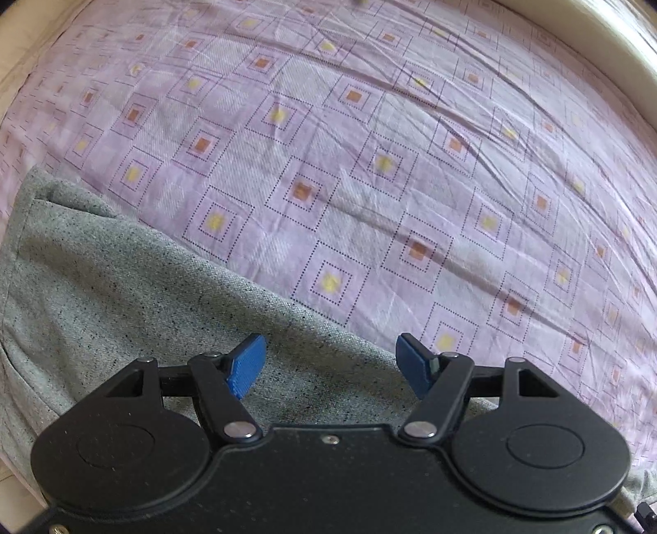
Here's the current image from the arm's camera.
Q1. ok so the point at (x=95, y=369) and the point at (x=179, y=71), which one is further away from the camera in this shot
Answer in a sentence.
A1. Between the point at (x=95, y=369) and the point at (x=179, y=71), the object deeper in the scene is the point at (x=179, y=71).

Q2. The point at (x=186, y=67) and the point at (x=91, y=280): which of them is farther from the lens? Answer in a sentence.
A2. In this photo, of the point at (x=186, y=67) and the point at (x=91, y=280), the more distant one is the point at (x=186, y=67).

Q3. What's the z-distance of the point at (x=266, y=178) from the camera? A rough figure will do. Tell me briefly.
A3. The depth of the point at (x=266, y=178) is 18 cm.

